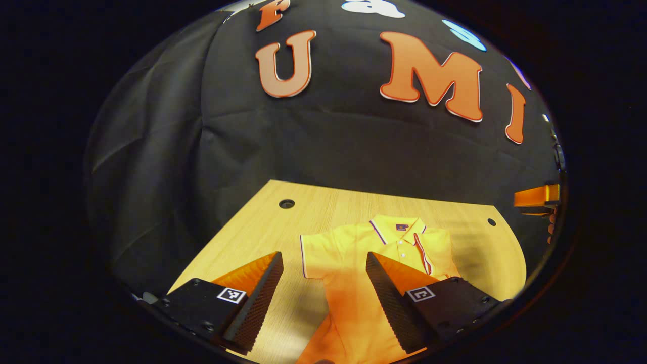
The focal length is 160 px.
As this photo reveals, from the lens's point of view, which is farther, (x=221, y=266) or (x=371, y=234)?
(x=371, y=234)

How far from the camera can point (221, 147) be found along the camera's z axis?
0.546 metres

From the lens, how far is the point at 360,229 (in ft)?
1.424

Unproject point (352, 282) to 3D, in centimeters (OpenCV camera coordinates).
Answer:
(6.3, 23.1, 27.7)

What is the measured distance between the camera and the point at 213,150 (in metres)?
0.541

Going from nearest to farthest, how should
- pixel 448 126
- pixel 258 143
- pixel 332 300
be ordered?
pixel 332 300
pixel 448 126
pixel 258 143

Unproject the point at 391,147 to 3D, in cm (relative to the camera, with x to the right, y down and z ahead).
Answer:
(22.0, -13.6, 46.5)

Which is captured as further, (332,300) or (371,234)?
(371,234)

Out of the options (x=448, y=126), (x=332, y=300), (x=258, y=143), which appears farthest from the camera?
(x=258, y=143)

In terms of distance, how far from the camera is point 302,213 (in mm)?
504

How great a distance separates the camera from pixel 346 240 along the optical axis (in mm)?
396

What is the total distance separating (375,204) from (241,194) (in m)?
0.549

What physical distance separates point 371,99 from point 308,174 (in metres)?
0.370

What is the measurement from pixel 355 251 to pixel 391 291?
11.94 inches

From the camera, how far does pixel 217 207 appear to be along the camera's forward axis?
0.633 metres

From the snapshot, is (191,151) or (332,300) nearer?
(332,300)

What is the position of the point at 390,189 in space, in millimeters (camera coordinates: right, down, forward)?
(254, 19, 561)

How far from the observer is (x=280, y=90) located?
0.430m

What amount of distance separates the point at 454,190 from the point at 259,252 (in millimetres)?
717

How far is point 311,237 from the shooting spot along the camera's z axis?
1.329 feet

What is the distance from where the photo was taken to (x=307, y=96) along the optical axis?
16.83 inches

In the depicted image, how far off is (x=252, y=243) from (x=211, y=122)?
568 mm

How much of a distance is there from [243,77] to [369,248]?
756mm
